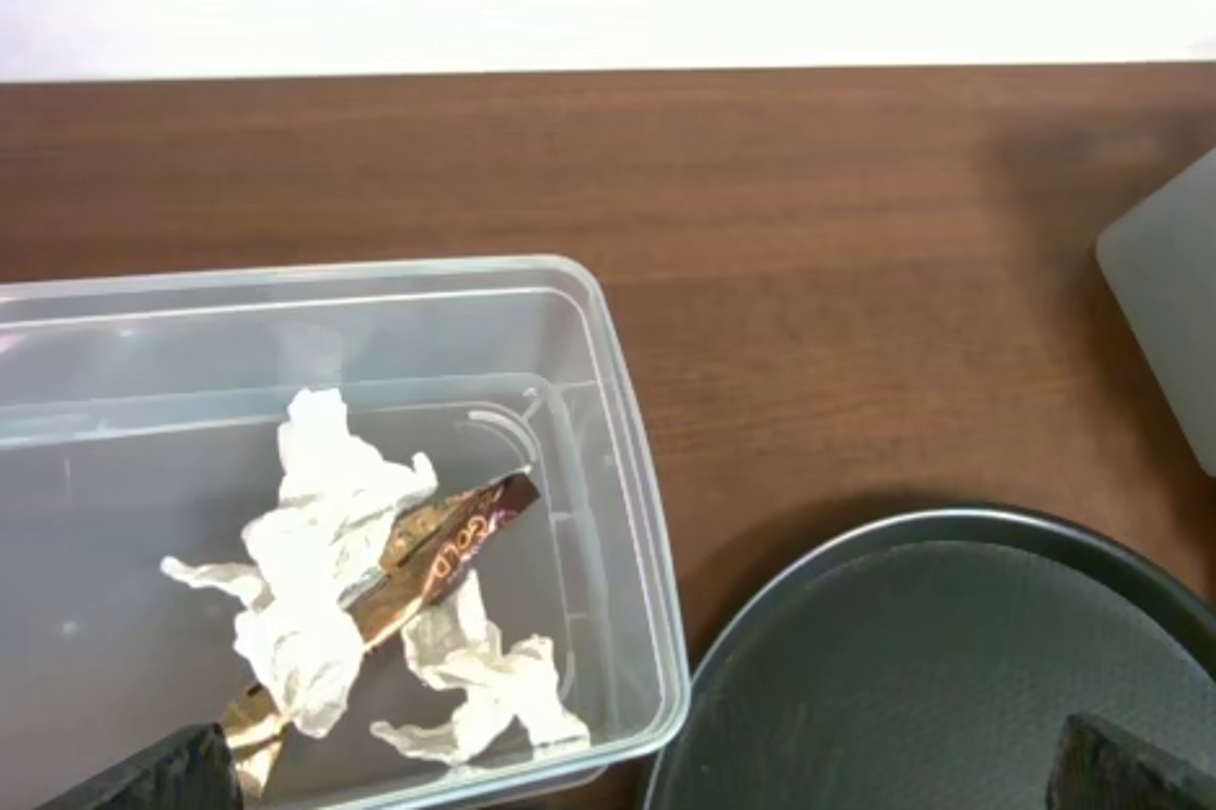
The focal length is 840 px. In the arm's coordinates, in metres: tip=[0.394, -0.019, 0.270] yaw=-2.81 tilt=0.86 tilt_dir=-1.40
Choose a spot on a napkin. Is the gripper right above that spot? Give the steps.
Napkin: pixel (327, 583)
Going straight down, the gripper lands at: (520, 797)
Offset right in the picture ≈ -0.081 m
Offset up in the picture ≈ 0.075 m
Picture right, in the arm's axes = (cos(yaw), sin(yaw)) = (cos(-2.81), sin(-2.81)) = (-0.946, -0.326)
Picture up, in the arm's axes = (-sin(yaw), cos(yaw)) = (0.326, -0.946)
Move = offset right × picture right + offset up × picture up = -0.081 × (-0.946, -0.326) + 0.075 × (0.326, -0.946) = (0.101, -0.045) m
Goal = tip + move = (0.394, -0.019) + (0.101, -0.045) = (0.495, -0.064) m
Length of the move = √(0.101² + (-0.045)²) = 0.111 m
Lined up (within 0.02 m)? 0.111 ≥ 0.02, so no
